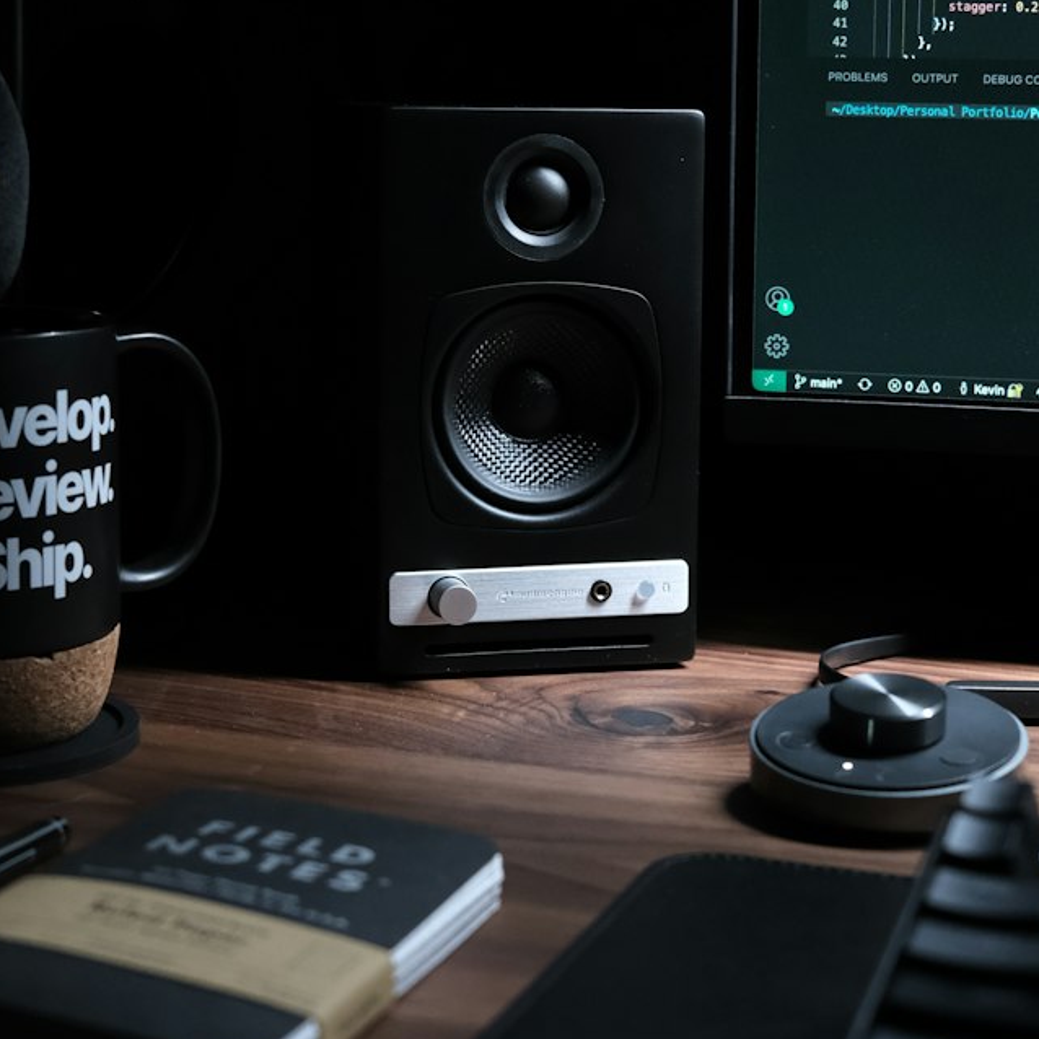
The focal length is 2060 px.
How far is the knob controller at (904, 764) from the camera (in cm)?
64.9
